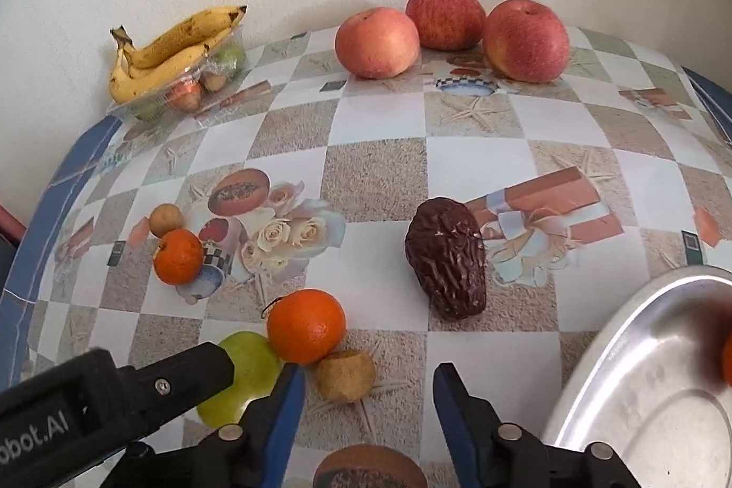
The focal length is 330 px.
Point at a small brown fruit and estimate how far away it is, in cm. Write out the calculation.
Position in the image: (344, 376)
Endpoints: (340, 349), (349, 403)
Span in pixels = sqrt((349 - 340)^2 + (403 - 349)^2) = 55 px
True span: about 2.4 cm
Distance from the camera = focal length * true span / span in pixels = 330 * 2.4 / 55 = 14.4 cm
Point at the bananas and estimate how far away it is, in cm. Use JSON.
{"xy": [172, 50], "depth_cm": 25.8}
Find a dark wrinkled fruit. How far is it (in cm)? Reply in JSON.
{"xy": [447, 262], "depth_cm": 13.8}
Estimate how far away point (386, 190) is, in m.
0.19
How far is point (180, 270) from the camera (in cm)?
18.0
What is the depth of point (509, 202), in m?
0.17
